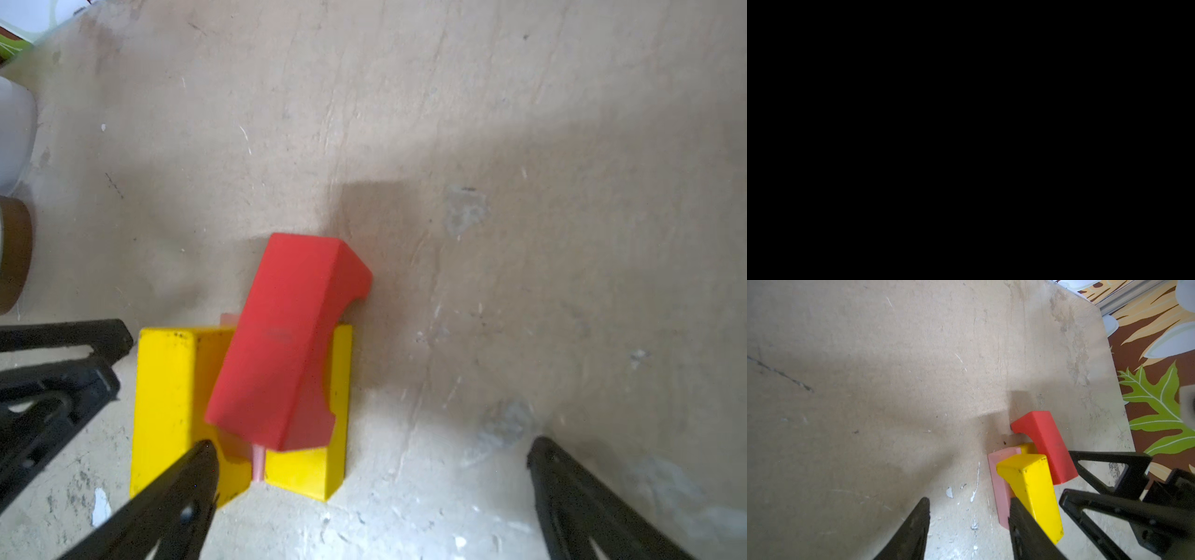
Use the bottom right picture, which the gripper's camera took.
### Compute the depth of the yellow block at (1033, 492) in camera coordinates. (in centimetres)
10.6 centimetres

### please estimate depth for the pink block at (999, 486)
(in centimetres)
13.6 centimetres

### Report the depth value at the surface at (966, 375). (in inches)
5.7 inches

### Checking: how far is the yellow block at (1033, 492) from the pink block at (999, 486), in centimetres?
3.6 centimetres

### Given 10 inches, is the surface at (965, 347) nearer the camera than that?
yes

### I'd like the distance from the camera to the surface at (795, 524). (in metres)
0.077 metres

